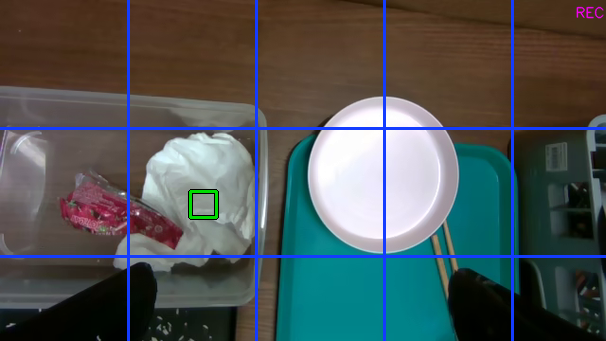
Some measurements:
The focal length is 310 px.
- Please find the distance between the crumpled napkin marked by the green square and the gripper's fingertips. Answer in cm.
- about 27.3 centimeters
